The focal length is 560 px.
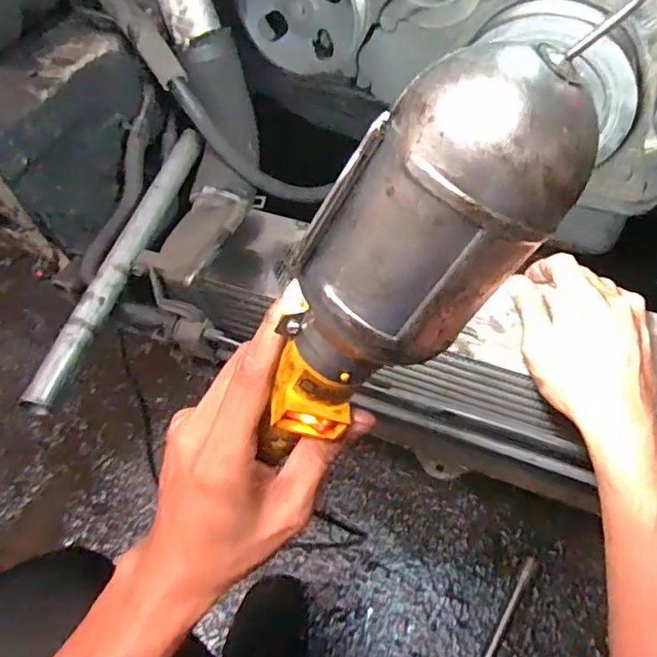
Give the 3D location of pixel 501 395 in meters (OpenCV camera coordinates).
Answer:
(0.142, 0.051, 0.449)

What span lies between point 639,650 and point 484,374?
0.192 m

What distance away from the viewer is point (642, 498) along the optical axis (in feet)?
1.100

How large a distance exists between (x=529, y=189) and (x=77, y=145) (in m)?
0.538

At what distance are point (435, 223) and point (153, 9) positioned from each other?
0.567 metres

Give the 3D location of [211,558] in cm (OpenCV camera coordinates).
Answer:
(-5.6, 11.3, 29.8)

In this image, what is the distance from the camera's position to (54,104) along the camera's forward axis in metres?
0.529

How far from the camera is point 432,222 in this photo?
0.188 m

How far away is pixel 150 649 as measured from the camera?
1.017ft

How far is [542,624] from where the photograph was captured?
0.801 meters

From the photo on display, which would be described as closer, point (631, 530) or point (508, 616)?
point (631, 530)

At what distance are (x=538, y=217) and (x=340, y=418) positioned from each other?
0.467 feet

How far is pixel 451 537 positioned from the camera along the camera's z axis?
0.867 meters

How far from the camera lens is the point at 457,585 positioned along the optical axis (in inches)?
32.83

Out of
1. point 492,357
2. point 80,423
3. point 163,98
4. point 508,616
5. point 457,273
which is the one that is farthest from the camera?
point 80,423

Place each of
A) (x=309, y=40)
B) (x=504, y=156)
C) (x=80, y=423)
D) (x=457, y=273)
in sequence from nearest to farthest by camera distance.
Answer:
(x=504, y=156), (x=457, y=273), (x=309, y=40), (x=80, y=423)

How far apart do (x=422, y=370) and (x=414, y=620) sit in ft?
1.690

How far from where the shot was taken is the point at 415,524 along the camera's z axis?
2.899 ft

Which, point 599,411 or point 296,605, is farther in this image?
point 296,605

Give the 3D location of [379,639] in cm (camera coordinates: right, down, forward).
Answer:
(7.6, 42.0, 81.4)

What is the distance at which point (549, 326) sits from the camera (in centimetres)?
39.4

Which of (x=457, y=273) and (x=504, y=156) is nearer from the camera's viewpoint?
(x=504, y=156)

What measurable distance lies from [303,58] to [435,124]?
16.18 inches
